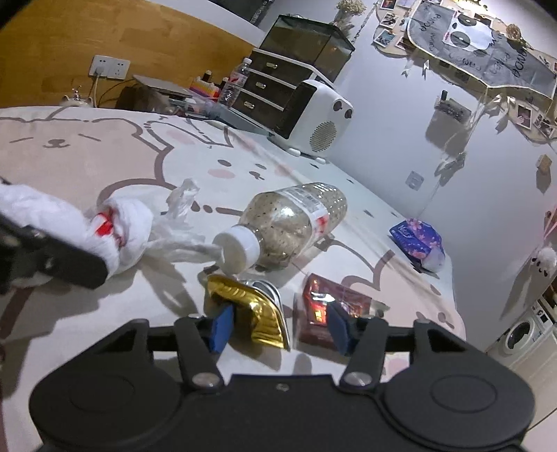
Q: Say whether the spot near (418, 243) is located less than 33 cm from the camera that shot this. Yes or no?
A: No
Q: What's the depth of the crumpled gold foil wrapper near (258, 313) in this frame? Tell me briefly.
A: About 13.3 cm.
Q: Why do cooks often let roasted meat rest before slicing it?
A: To keep the juices in
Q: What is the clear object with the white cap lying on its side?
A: It is a clear plastic bottle.
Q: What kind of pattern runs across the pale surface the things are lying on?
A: Dark swirling, vine-like lines
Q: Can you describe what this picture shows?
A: A black gripper reaches over a pale surface with dark curving lines, where a bottle, a gold wrapper, a dark red packet and other items are scattered near a white wall with pictures hung on it.
